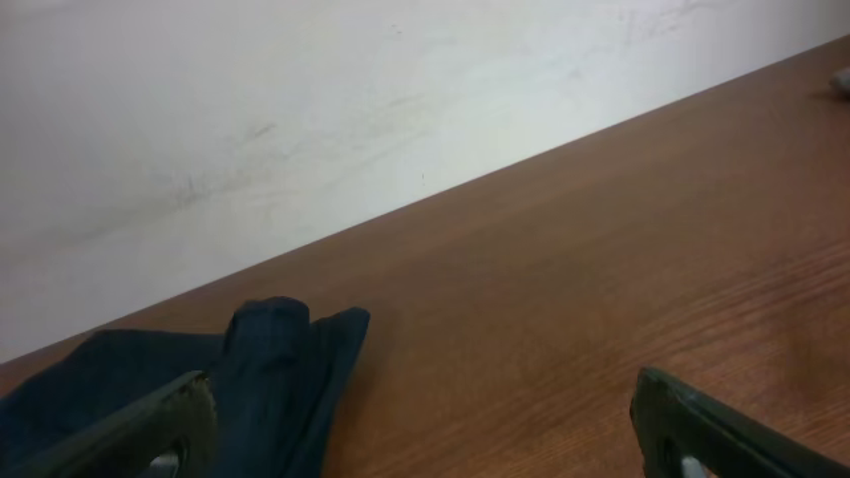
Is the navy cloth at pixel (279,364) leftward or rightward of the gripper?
Hmm, left.
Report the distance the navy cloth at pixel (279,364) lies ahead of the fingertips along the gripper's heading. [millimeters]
About 150 millimeters.
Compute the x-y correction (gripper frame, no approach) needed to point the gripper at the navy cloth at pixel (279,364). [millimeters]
Move 98 millimeters to the left and 129 millimeters down.
